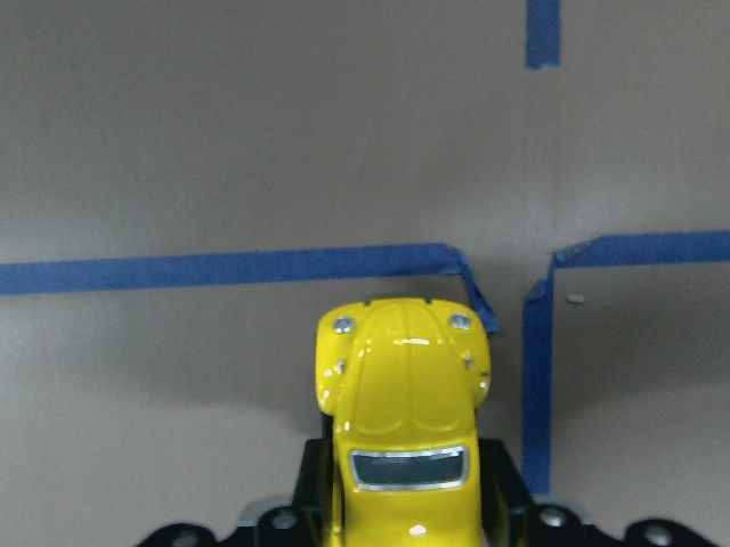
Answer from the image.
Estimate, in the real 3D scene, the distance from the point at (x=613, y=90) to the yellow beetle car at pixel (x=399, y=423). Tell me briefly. Roughly 118 millimeters.
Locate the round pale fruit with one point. I can't spot any round pale fruit.
